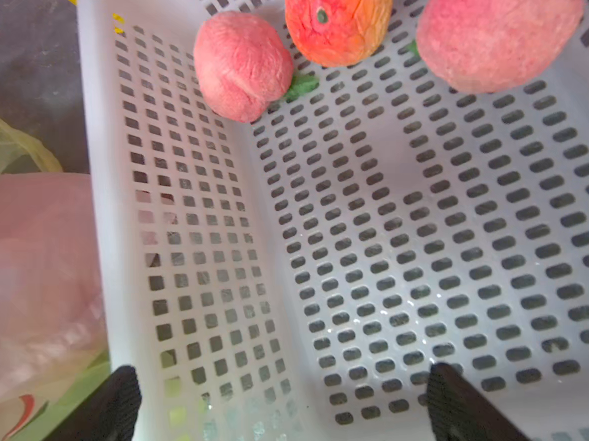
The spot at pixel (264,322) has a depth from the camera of twenty-one centimetres.
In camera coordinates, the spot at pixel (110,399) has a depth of eight centimetres.
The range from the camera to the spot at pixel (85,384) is twenty-six centimetres.
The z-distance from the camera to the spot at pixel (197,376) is sixteen centimetres.
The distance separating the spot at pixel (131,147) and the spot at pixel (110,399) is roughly thirteen centimetres.
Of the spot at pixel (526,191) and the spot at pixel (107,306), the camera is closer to the spot at pixel (107,306).
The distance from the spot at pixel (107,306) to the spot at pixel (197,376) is five centimetres.
